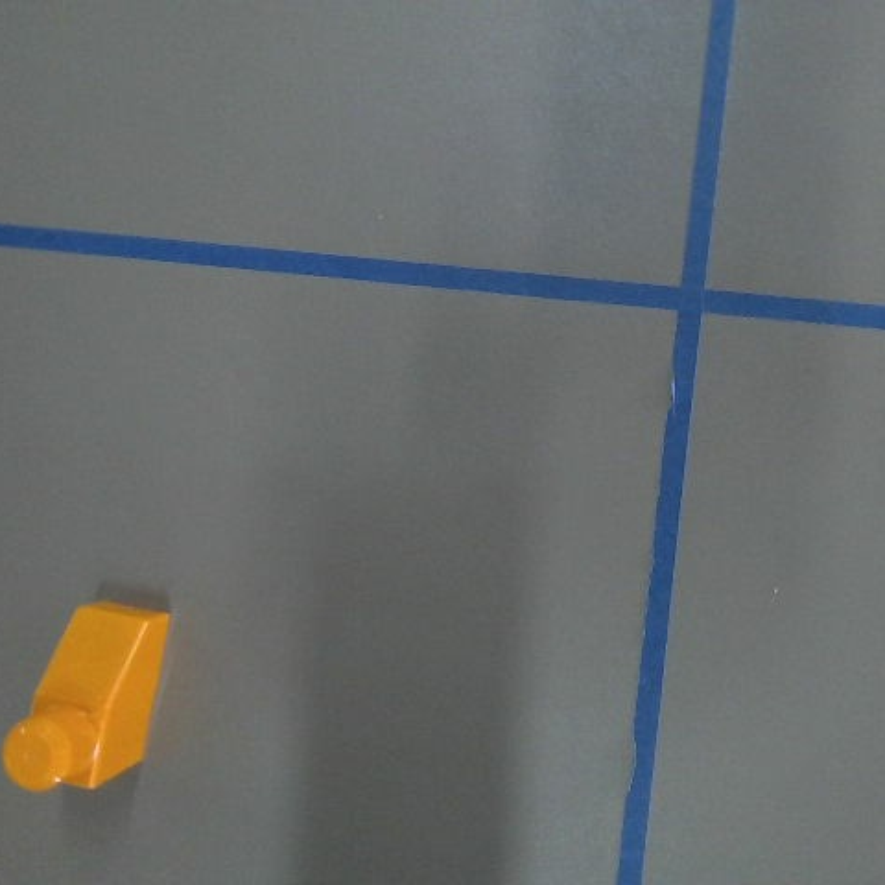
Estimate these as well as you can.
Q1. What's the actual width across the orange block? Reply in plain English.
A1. It's about 4.4 centimeters across.

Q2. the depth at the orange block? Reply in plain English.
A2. That's 32.3 centimeters.

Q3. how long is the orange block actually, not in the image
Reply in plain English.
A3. It measures roughly 7.0 centimeters.

